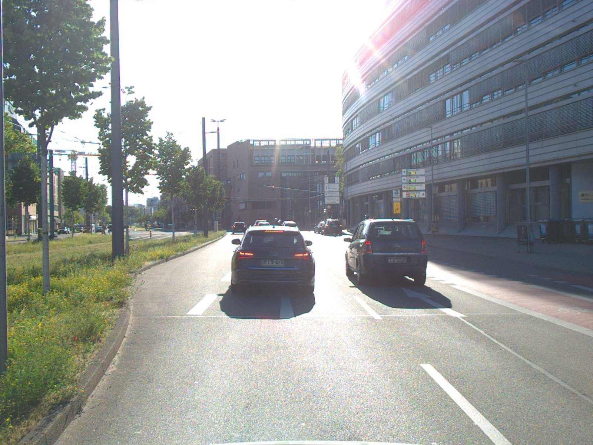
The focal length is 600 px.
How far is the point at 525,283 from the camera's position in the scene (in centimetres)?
1559

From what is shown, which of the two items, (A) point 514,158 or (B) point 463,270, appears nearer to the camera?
(B) point 463,270

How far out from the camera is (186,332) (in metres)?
8.36

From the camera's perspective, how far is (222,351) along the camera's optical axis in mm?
7231

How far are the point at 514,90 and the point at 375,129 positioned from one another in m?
28.8

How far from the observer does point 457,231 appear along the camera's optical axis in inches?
1856

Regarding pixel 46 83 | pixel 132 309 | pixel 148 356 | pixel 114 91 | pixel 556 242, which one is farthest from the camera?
pixel 556 242

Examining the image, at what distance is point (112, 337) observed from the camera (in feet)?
24.6

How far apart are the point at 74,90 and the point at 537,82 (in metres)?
31.5

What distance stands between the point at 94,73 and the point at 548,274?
45.4ft

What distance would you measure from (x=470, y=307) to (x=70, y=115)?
7978mm

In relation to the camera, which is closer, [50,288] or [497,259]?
[50,288]

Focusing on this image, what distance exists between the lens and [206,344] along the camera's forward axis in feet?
25.0

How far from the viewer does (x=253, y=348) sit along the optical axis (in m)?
7.39

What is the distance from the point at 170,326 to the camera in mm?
8947

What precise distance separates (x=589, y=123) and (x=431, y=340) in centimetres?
2764

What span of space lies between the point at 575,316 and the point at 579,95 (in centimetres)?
2533

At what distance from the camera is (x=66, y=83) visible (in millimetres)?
10756

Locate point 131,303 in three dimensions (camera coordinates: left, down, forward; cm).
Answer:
(297, 138, 1075)

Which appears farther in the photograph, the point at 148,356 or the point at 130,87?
the point at 130,87

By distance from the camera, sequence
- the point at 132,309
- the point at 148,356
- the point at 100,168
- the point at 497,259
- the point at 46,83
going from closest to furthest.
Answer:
the point at 148,356
the point at 132,309
the point at 46,83
the point at 100,168
the point at 497,259

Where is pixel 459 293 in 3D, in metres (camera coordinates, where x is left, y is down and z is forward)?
(-3.62, 1.51, 13.33)

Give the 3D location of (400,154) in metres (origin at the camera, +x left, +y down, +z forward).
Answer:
(-9.99, -6.29, 57.80)
